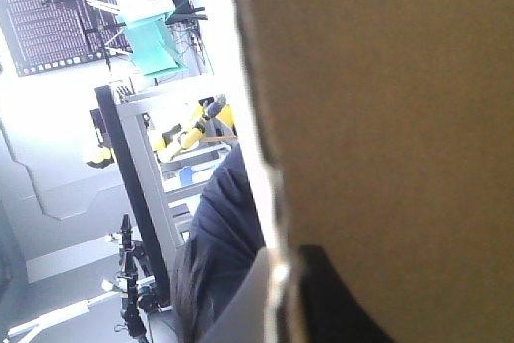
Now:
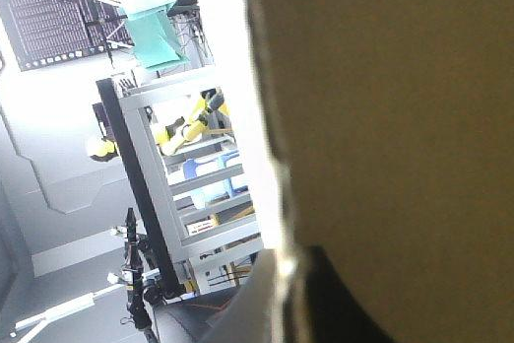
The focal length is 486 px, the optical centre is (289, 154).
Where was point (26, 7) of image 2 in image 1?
[25, 13]
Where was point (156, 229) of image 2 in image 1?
[151, 236]
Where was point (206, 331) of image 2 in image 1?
[201, 337]
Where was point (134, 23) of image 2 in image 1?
[133, 30]
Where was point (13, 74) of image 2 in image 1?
[10, 79]
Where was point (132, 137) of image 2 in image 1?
[129, 144]
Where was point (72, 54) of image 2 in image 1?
[70, 61]
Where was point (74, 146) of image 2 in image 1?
[70, 152]
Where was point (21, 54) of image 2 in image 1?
[18, 60]
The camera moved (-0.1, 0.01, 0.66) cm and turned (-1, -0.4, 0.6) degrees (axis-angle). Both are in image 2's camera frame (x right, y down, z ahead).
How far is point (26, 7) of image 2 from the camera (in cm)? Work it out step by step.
Match in image 1: (25, 13)
Lens distortion: small
Corrected for the turn = (25, 13) rotated by (1, 0.4, -0.6) degrees = (27, 7)
Shift in x = 27 - 26 = 1 px, too small to triangulate
Depth by eye ≈ 457.3 cm
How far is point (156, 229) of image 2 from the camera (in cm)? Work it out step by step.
Match in image 1: (151, 236)
Lens distortion: small
Corrected for the turn = (151, 236) rotated by (1, 0.4, -0.6) degrees = (156, 229)
Shift in x = 156 - 156 = 0 px, too small to triangulate
Depth by eye ≈ 159.6 cm
